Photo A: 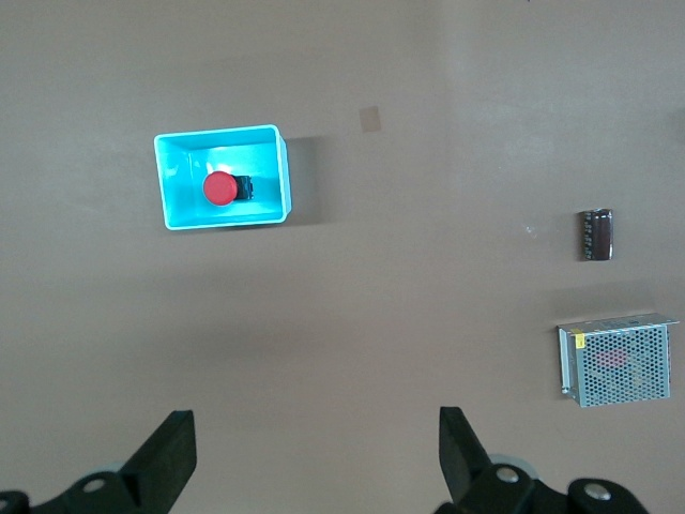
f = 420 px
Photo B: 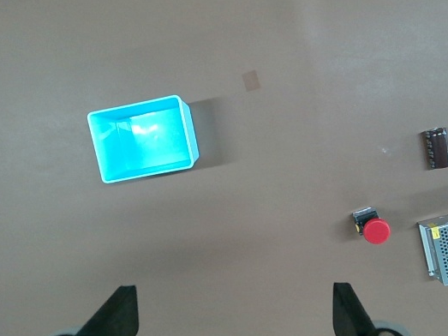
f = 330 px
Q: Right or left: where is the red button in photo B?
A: right
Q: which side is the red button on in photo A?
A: left
